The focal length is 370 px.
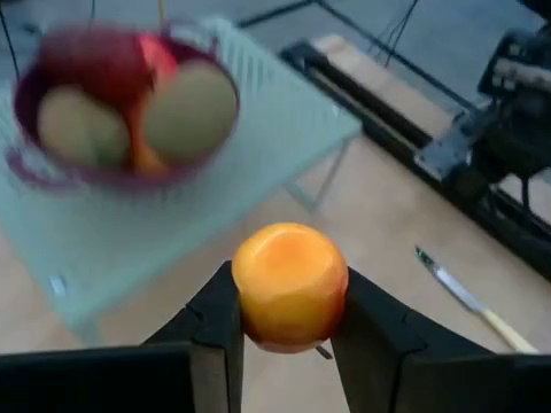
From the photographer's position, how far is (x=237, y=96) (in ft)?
0.789

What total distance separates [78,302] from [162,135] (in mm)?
120

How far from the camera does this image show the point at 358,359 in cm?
7.6

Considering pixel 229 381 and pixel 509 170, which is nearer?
pixel 229 381

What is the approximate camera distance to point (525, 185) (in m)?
0.525

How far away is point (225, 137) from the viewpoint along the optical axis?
239mm

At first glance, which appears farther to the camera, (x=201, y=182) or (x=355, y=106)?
(x=355, y=106)

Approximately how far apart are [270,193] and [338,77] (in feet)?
1.382

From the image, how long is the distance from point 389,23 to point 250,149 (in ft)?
8.978

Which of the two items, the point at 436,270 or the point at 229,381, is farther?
the point at 436,270

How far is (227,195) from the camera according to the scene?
0.302 m

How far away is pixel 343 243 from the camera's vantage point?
19.02 inches

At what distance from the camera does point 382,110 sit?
626 mm

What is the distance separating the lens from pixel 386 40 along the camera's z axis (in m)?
2.510

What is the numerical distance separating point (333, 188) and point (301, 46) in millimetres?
312

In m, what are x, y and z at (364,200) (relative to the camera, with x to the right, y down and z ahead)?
(0.124, -0.009, 0.531)

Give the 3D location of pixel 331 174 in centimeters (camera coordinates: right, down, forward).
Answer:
(6.6, -3.8, 45.6)
